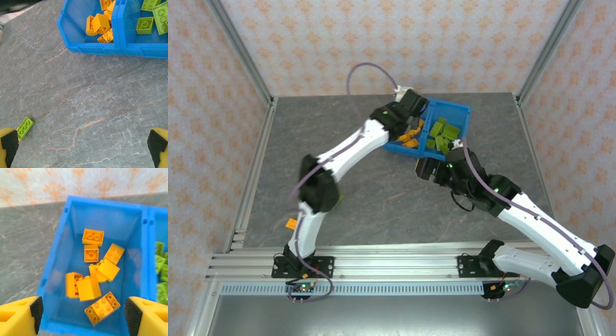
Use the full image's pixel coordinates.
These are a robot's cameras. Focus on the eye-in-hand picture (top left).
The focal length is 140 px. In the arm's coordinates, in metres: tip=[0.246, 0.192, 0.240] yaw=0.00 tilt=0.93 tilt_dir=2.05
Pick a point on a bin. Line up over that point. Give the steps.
Bin: at (144, 51)
Spot straight below the gripper: (141, 131)
Gap right in the image ≈ 0.034 m
Gap up in the image ≈ 0.151 m
Image right, in the arm's axes = (cos(yaw), sin(yaw)) = (cos(0.00), sin(0.00)) = (1.000, 0.000)
Image up, in the arm's axes = (-sin(yaw), cos(yaw)) = (0.000, 1.000)
Move = gap right × image right + gap up × image up = 0.034 × (1.000, 0.000) + 0.151 × (0.000, 1.000) = (0.034, 0.151) m
New position = tip + move = (0.246, 0.192) + (0.034, 0.151) = (0.280, 0.343) m
Distance to move = √(0.034² + 0.151²) = 0.155 m
Lined up before moving (within 0.02 m)? 0.155 ≥ 0.02, so no
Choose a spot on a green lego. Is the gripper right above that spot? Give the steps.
Green lego: at (25, 126)
Spot straight below the gripper: (141, 131)
Gap right in the image ≈ -0.332 m
Gap up in the image ≈ 0.017 m
Image right, in the arm's axes = (cos(yaw), sin(yaw)) = (cos(0.00), sin(0.00)) = (1.000, 0.000)
Image up, in the arm's axes = (-sin(yaw), cos(yaw)) = (0.000, 1.000)
Move = gap right × image right + gap up × image up = -0.332 × (1.000, 0.000) + 0.017 × (0.000, 1.000) = (-0.332, 0.017) m
New position = tip + move = (0.246, 0.192) + (-0.332, 0.017) = (-0.086, 0.209) m
Distance to move = √((-0.332)² + 0.017²) = 0.332 m
Lined up (within 0.02 m)? 0.332 ≥ 0.02, so no
